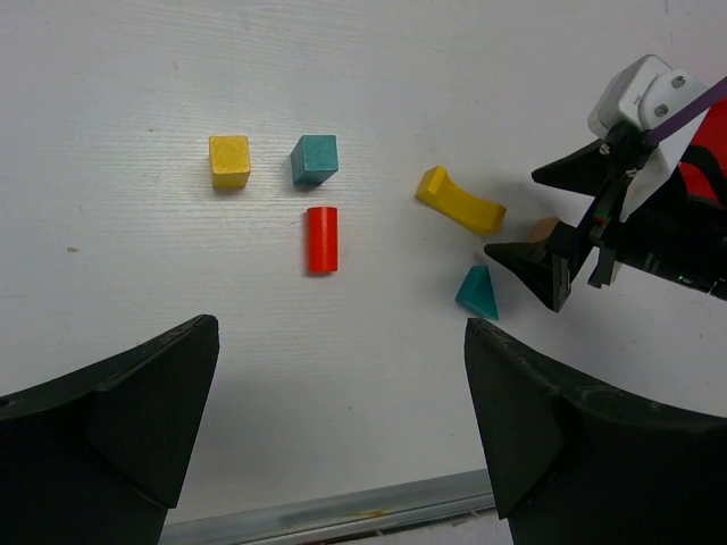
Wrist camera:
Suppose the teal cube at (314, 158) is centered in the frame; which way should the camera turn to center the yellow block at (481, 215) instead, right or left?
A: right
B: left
A
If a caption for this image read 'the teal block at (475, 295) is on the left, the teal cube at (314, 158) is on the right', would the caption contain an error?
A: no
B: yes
B
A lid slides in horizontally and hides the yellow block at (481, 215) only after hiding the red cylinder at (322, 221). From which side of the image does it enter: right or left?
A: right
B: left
B
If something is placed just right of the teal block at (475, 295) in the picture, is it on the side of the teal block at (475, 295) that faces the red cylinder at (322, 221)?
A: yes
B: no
B
